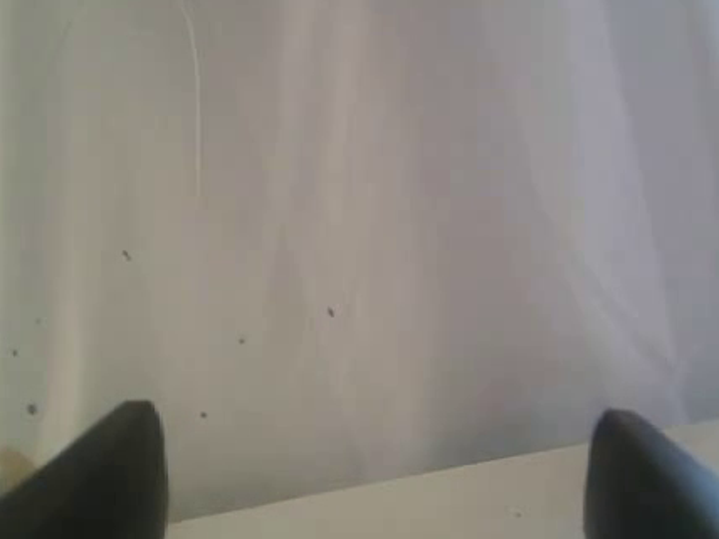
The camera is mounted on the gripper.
Estimate how far from the lens point column 62, row 410 is. Roughly is fine.
80 centimeters
Length of the straight line joining point column 602, row 150 and point column 570, row 54? Roughly is fine.
9 centimeters
how far is it point column 256, row 460 to point column 645, row 323
Roughly is fine.
39 centimeters
